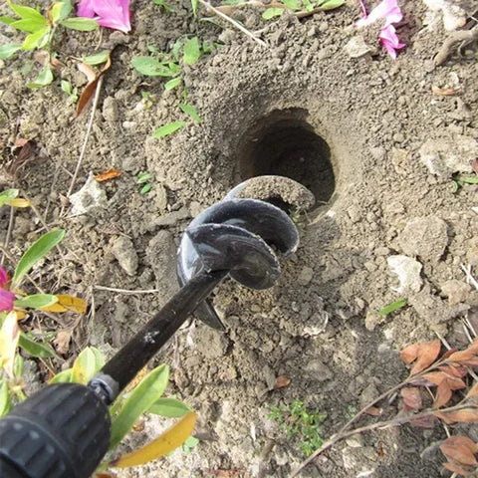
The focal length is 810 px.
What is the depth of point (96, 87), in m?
0.63
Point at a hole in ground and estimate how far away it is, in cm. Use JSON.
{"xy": [288, 152], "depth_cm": 74.0}
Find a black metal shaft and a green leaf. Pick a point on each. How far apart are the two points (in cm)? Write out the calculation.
Black metal shaft: at (153, 335), depth ≈ 45.2 cm
Green leaf: at (139, 402), depth ≈ 46.7 cm
Offset across the image ≈ 4.2 cm
Depth offset = 46.7 - 45.2 = 1.5 cm
Total distance = sqrt(offset across the image^2 + depth offset^2) = sqrt(4.2^2 + 1.5^2) = 4.5 cm
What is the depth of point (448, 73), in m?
0.60
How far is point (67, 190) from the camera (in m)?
0.62
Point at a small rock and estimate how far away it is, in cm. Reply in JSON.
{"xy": [424, 238], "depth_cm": 56.7}
